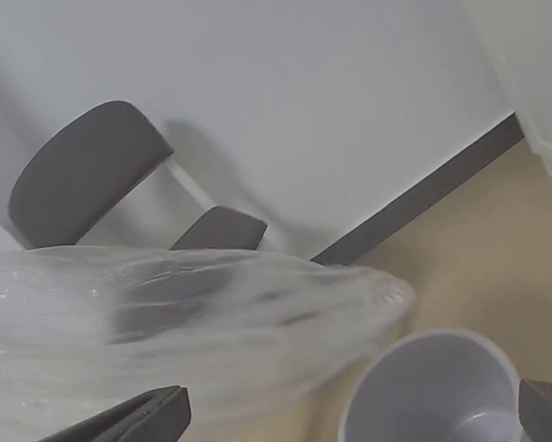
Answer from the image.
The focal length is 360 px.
Need depth of pixel 233,107 from the camera. [meters]
Somewhere near 0.892 m.
Need depth of pixel 237,7 from the camera. [meters]
Somewhere near 0.783 m.
Need depth of pixel 508,145 from the camera. [meters]
Somewhere near 0.899 m.
Need depth of pixel 430,122 from the camera. [meters]
Somewhere near 0.887 m.
